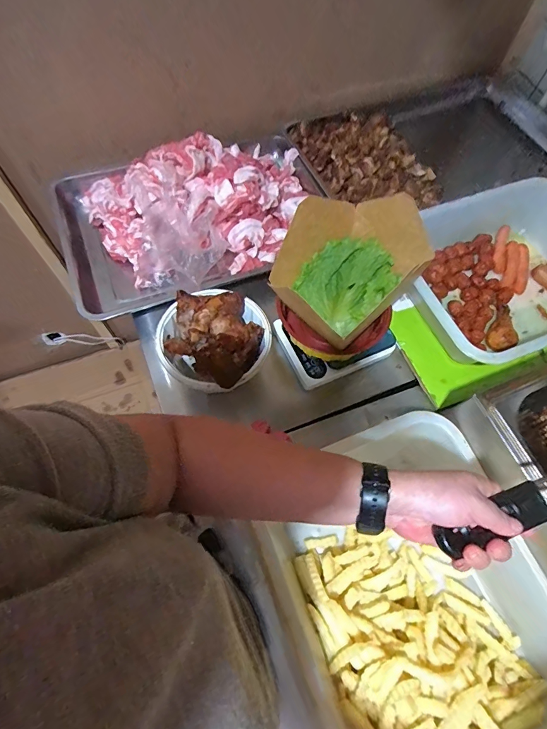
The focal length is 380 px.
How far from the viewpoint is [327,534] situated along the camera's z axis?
20.98 inches

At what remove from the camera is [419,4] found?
794 millimetres

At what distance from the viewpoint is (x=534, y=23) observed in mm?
849

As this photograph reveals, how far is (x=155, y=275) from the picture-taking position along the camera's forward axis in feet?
2.092

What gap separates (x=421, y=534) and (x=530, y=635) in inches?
12.37

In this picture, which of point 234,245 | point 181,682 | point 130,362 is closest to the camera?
point 181,682

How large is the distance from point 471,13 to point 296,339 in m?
0.851

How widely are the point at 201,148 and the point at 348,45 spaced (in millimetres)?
428

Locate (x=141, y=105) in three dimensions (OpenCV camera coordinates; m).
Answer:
(-0.236, -0.464, 0.684)

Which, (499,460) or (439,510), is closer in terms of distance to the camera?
(439,510)

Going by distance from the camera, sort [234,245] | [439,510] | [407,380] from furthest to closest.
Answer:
1. [234,245]
2. [407,380]
3. [439,510]

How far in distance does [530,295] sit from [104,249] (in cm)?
80.2

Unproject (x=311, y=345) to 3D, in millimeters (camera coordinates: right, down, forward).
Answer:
(61, -31, 610)

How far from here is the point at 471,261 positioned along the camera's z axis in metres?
0.724

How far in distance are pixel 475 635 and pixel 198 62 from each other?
37.51 inches

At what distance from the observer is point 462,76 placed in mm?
929

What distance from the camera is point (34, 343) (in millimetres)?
1262

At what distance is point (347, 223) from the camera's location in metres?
0.578

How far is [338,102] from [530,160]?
1.647ft

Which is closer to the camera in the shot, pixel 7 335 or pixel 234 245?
pixel 234 245

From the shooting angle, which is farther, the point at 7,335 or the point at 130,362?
the point at 130,362

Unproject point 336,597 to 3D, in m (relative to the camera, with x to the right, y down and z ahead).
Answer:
(0.077, 0.285, 0.467)

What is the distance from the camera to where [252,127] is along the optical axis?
2.923 feet
